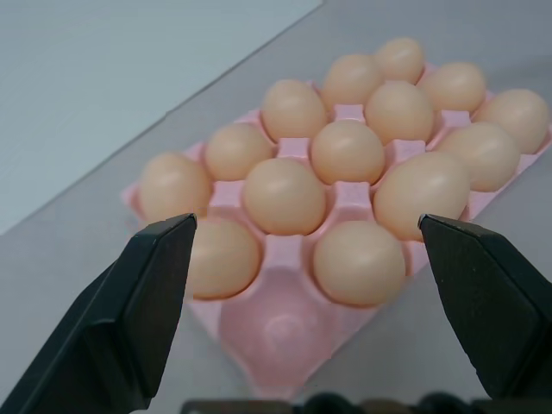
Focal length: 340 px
Q1. The carton located at (276,331) is how far from the camera?
A1. 156 millimeters.

Q2. Between pixel (94,224) and pixel (116,151), which is nearer the lens?
A2. Pixel (94,224).

Q3. Need depth of pixel (467,178) from the camera.
A3. 159 millimeters.

